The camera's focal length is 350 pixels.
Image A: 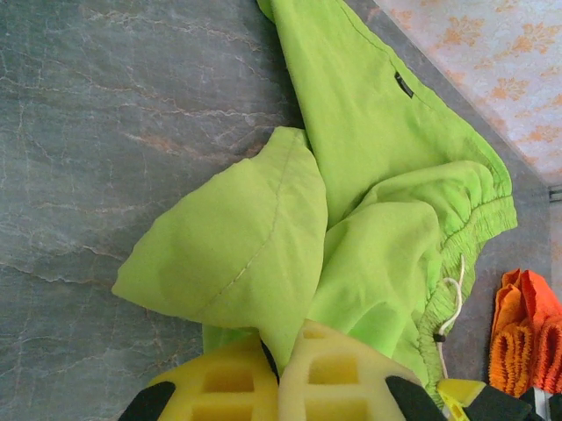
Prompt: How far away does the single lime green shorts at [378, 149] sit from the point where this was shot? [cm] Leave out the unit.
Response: 36.1

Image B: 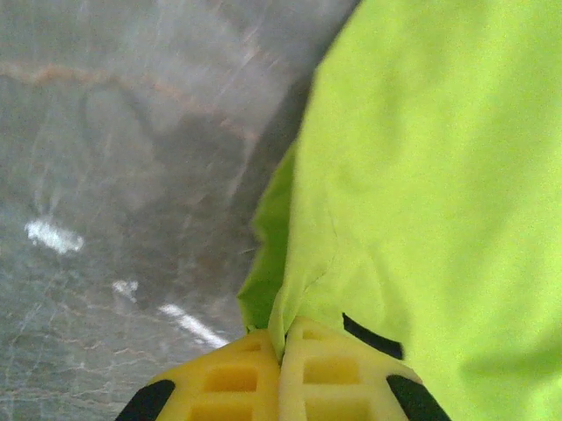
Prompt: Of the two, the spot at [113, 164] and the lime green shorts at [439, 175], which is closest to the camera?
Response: spot at [113, 164]

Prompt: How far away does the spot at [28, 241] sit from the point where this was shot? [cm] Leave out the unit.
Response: 11.5

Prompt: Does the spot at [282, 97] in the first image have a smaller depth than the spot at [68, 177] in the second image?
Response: no

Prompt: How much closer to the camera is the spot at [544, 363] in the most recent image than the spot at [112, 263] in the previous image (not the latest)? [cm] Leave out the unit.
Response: 6.3

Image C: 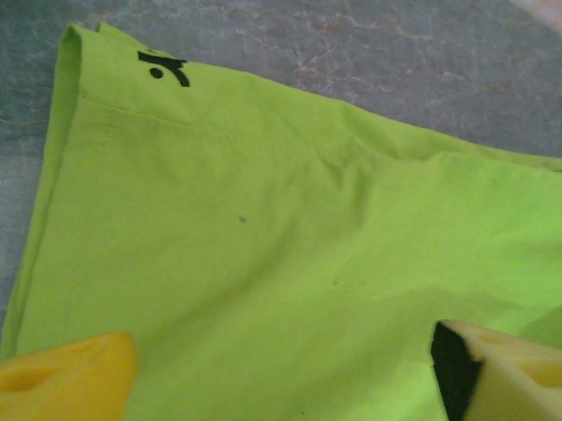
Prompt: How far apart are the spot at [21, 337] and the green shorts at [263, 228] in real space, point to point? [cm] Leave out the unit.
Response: 14.4

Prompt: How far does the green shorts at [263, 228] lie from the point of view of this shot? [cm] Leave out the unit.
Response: 23.4

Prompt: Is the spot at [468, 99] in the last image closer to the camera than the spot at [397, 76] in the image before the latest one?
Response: no

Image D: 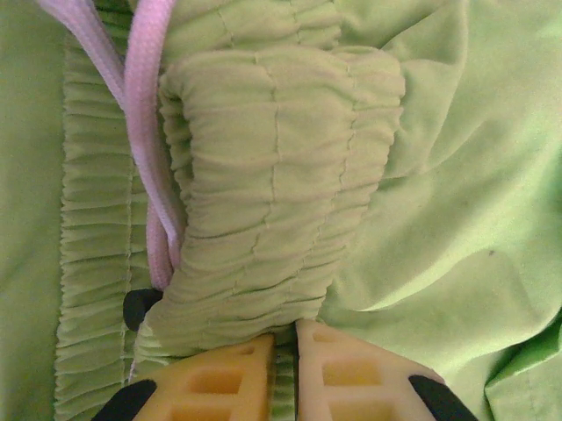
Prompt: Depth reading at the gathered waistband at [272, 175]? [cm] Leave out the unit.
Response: 6.9

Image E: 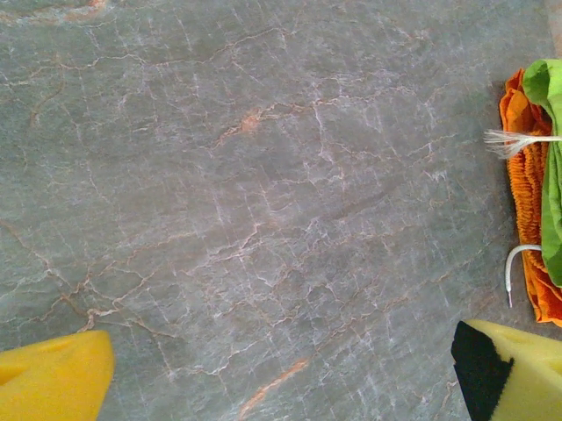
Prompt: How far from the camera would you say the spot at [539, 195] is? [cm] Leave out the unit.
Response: 38.8

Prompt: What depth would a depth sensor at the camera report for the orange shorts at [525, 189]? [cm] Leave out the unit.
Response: 39.1

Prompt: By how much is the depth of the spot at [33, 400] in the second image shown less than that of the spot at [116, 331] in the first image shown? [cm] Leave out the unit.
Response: 8.7

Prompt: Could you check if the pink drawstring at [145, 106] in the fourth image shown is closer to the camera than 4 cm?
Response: no

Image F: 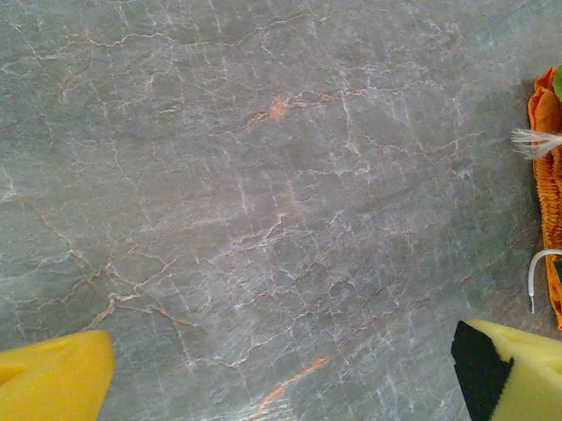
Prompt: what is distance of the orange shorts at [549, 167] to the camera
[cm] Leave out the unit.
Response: 38.2

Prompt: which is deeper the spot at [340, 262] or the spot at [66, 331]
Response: spot at [340, 262]

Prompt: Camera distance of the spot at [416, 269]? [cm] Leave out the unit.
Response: 27.6

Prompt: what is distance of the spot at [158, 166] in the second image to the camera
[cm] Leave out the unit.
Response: 11.9

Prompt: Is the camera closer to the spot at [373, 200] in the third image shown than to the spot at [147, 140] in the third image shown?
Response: no

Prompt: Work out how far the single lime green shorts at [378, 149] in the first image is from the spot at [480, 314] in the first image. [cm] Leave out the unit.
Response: 28.8

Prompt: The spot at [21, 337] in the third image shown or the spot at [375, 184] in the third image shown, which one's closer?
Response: spot at [21, 337] in the third image shown

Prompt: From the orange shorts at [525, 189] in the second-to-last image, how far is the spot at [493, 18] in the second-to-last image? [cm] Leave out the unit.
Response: 24.2

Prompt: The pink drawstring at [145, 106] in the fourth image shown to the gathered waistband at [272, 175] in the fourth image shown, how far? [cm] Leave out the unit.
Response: 2.8

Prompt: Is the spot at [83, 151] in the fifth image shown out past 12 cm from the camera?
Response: yes

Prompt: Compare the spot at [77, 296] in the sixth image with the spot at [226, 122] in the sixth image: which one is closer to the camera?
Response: spot at [77, 296] in the sixth image

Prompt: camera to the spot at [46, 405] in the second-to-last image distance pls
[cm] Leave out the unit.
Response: 7.0

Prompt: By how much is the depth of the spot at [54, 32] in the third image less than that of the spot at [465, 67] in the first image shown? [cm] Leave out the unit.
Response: 32.7

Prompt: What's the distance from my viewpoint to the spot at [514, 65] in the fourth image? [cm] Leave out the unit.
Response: 11.2

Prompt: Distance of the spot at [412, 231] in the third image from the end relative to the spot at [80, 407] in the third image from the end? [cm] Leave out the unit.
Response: 10.7

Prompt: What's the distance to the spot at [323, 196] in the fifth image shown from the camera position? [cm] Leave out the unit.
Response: 26.2

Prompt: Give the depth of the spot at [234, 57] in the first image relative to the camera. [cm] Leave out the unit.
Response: 29.3

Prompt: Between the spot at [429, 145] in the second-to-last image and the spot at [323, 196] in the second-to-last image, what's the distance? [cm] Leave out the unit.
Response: 14.9

